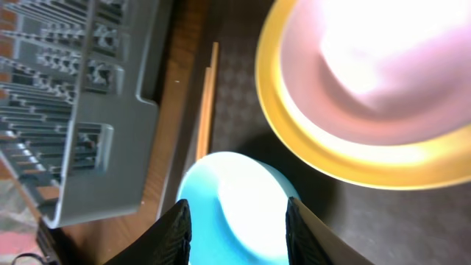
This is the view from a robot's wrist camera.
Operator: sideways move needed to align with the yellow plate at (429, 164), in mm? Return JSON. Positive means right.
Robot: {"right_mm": 122}
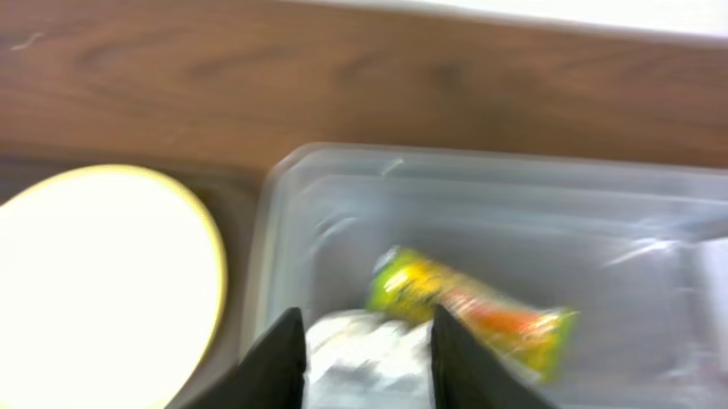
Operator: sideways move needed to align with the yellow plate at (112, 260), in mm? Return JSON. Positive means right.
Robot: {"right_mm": -185}
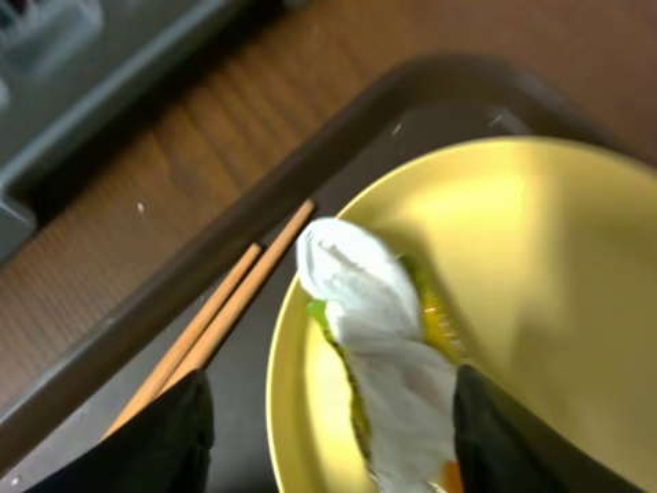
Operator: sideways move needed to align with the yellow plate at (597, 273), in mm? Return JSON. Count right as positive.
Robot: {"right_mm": 109}
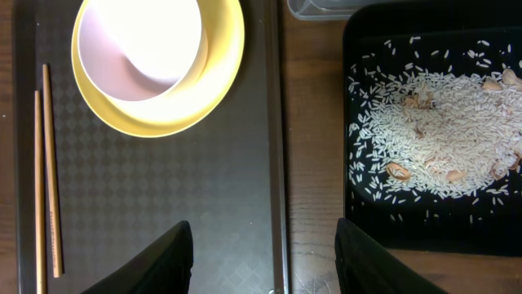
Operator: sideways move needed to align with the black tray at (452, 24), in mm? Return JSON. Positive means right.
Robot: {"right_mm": 157}
